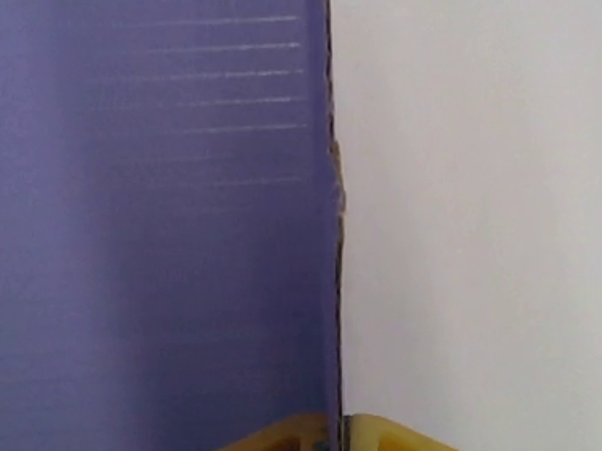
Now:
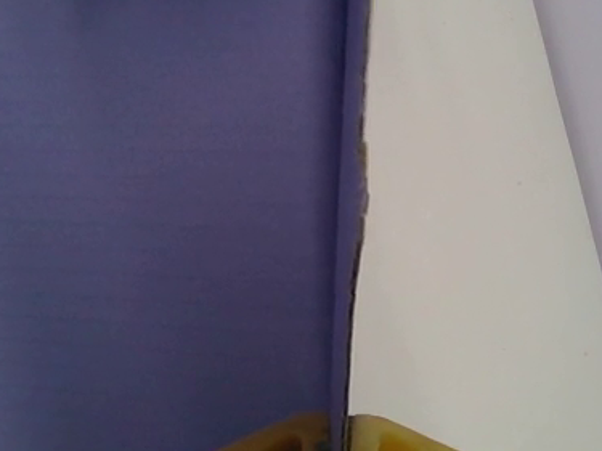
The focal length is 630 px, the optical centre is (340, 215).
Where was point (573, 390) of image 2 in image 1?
out of view
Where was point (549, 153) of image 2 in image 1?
out of view
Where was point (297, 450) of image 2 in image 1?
on the gripper
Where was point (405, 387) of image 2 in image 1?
out of view
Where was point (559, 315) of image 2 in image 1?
out of view
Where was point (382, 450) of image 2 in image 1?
on the gripper
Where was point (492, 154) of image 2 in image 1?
out of view
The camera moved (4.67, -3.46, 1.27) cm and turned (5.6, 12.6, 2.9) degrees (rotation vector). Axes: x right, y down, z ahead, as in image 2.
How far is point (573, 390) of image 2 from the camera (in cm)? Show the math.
In image 1: out of view, so can't triangulate
Depth ≈ 43.3 cm
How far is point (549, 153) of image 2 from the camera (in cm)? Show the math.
In image 1: out of view, so can't triangulate
Depth ≈ 47.8 cm
